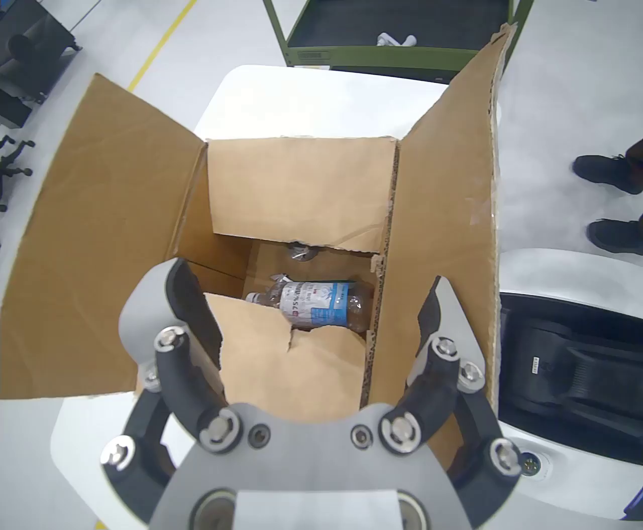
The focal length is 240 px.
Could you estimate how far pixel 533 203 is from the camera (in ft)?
2.907

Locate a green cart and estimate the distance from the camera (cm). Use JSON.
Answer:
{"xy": [381, 55], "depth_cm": 67.2}

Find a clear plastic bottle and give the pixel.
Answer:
[321,304]

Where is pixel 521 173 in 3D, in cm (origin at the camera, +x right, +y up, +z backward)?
(84.9, 38.1, -92.8)

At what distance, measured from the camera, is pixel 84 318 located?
21.7 centimetres

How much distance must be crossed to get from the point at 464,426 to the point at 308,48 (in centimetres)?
98.6

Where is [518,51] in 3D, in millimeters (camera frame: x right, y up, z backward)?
(1032, 1081, -1064)

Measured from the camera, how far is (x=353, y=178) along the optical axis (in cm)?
25.4

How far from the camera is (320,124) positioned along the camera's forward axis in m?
0.461

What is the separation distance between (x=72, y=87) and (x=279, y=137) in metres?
3.204

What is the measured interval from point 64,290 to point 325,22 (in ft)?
3.503

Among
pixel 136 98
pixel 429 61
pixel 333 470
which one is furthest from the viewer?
pixel 429 61

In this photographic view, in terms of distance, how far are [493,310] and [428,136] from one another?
13.9 centimetres

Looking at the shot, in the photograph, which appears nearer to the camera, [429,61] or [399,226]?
[399,226]

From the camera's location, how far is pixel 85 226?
21.6 cm

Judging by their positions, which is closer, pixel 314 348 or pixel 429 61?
pixel 314 348

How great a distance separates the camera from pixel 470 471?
0.199 ft

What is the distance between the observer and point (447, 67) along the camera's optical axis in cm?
63.3

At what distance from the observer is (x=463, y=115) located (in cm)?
13.5
